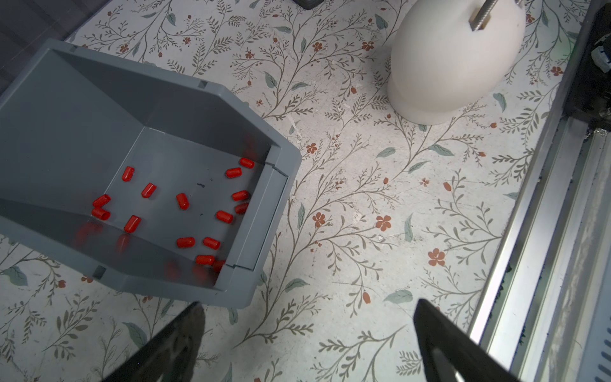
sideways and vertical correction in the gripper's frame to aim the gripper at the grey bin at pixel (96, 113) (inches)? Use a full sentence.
The alignment correction needed for the grey bin at pixel (96, 113) in the tool frame is 9.0 inches left and 2.1 inches up.

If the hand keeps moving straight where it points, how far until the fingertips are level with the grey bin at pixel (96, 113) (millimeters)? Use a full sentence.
The axial distance from the jaws to the grey bin at pixel (96, 113) is 182 millimeters.

